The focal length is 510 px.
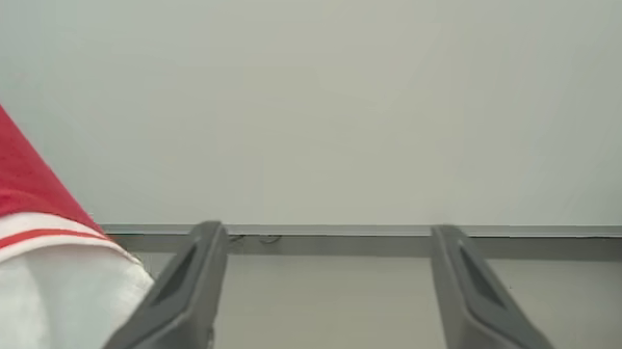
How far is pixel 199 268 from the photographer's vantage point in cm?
9.5

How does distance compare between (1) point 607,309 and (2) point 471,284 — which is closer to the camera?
(2) point 471,284

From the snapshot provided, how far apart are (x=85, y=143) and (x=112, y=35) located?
0.646 ft

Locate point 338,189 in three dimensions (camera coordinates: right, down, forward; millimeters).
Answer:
(41, 23, 745)

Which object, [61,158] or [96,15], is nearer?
[96,15]

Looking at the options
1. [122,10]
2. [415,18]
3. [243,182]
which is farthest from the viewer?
[243,182]

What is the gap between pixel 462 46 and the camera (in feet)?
1.980

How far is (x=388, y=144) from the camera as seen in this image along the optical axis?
0.690 metres

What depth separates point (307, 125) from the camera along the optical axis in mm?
700

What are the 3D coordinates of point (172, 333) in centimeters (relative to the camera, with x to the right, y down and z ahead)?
(-2.2, 2.6, 8.2)

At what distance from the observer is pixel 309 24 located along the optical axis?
627mm

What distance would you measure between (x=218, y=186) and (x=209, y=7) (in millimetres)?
269

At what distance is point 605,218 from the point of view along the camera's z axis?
26.77 inches

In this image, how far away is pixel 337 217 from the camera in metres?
0.773

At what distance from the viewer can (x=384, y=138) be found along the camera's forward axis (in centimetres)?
68.6

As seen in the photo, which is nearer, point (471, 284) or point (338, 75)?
point (471, 284)

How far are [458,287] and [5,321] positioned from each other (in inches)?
5.64

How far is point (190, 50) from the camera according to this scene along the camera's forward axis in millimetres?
678

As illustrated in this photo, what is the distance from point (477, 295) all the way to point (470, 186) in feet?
2.085

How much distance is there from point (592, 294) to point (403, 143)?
0.328 metres

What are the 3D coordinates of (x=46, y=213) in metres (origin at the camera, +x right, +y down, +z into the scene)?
(-0.095, 0.014, 0.183)

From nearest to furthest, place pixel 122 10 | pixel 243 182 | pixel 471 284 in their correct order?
pixel 471 284 → pixel 122 10 → pixel 243 182

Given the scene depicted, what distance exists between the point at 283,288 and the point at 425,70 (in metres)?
0.392
